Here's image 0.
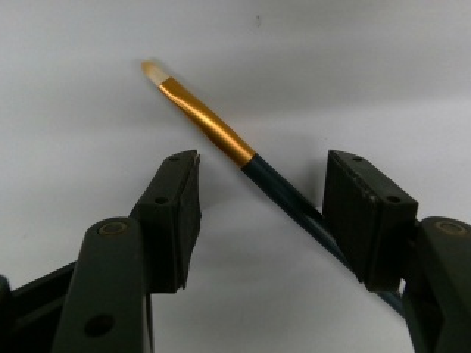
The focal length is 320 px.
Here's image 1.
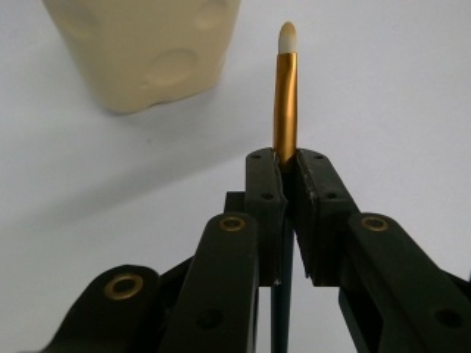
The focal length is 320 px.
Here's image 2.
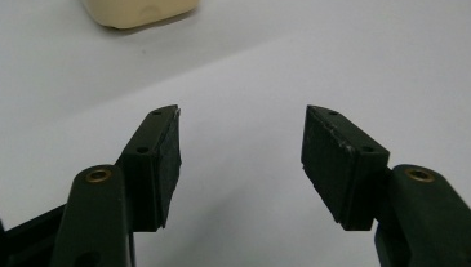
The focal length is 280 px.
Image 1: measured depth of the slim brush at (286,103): 11.0 centimeters
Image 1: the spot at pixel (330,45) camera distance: 24.0 centimeters
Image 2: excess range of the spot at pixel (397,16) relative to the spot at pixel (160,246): 12.8 centimeters
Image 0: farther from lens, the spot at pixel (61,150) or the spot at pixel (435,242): The spot at pixel (61,150)
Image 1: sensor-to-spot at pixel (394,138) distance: 23.0 centimeters
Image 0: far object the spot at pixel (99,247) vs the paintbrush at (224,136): The paintbrush at (224,136)
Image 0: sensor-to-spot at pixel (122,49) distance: 9.6 centimeters
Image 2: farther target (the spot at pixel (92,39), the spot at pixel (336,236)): The spot at pixel (92,39)
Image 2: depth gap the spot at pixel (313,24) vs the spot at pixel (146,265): 11.0 centimeters
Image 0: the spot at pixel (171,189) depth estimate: 7.7 centimeters
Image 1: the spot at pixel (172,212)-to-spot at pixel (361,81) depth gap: 4.9 centimeters
